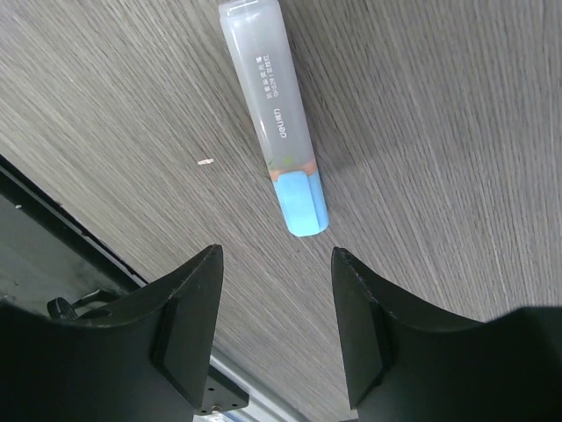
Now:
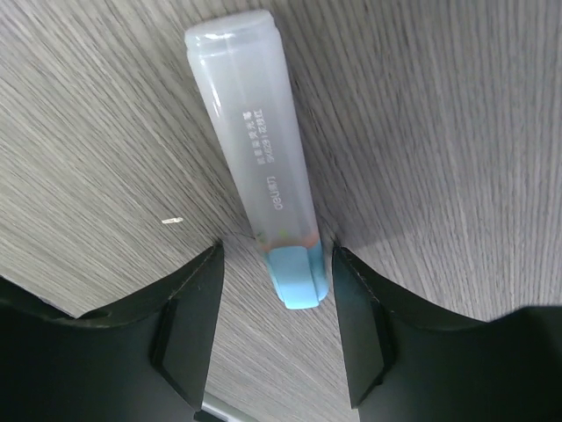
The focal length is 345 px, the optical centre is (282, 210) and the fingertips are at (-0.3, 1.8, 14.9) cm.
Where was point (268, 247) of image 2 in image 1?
[277, 174]
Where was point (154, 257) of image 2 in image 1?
[191, 197]
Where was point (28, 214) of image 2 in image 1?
[101, 158]
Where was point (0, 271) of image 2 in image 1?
[72, 211]
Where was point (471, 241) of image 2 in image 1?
[444, 178]
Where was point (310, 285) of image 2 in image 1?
[312, 212]
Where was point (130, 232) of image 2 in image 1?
[173, 173]
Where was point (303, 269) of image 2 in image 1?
[305, 194]
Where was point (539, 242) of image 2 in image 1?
[502, 179]
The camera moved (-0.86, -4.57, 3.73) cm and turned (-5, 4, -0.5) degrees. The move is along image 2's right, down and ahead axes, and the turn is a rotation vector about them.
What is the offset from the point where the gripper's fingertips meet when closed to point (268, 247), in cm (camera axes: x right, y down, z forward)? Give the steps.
Match in image 1: (277, 174)
Lens distortion: small
With the camera's turn undone = (277, 174) rotated by (5, -4, 0.5) degrees = (253, 143)
Parallax in y = 143 - 247 = -104 px
Pixels from centre = 143 - 210 = -67 px
Depth = (focal length * move down - pixels from centre * move ahead) / parallax = (345 * (-4.57) - (-67) * 3.73) / (-104) = (-1576.65 - (-249.91)) / (-104) = -1326.74 / (-104) = 12.8 cm
Right of the camera = (x - centre x) * depth / focal length = (268 - 282) * 12.8 / 345 = -0.5 cm
Down from the camera = (y - centre y) * depth / focal length = (247 - 210) * 12.8 / 345 = 1.4 cm
From the fingertips = (right, down, depth) - fingertips = (-0.5, 1.4, 12.8) - (-0.3, 1.8, 14.9) = (-0.2, -0.4, -2.1) cm
Would closing now pinch that exact spot? no
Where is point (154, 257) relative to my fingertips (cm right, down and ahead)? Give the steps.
Match in image 1: (191, 197)
Lens distortion: small
With the camera's turn undone = (191, 197) rotated by (5, -4, 0.5) degrees = (164, 165)
Parallax in y = 165 - 257 = -92 px
Pixels from centre = 165 - 210 = -45 px
Depth = (focal length * move down - pixels from centre * move ahead) / parallax = (345 * (-4.57) - (-45) * 3.73) / (-92) = (-1576.65 - (-167.85)) / (-92) = -1408.8 / (-92) = 15.3 cm
Right of the camera = (x - centre x) * depth / focal length = (154 - 282) * 15.3 / 345 = -5.7 cm
Down from the camera = (y - centre y) * depth / focal length = (257 - 210) * 15.3 / 345 = 2.1 cm
From the fingertips = (right, down, depth) - fingertips = (-5.7, 2.1, 15.3) - (-0.3, 1.8, 14.9) = (-5.4, 0.3, 0.4) cm
Would closing now pinch that exact spot? no
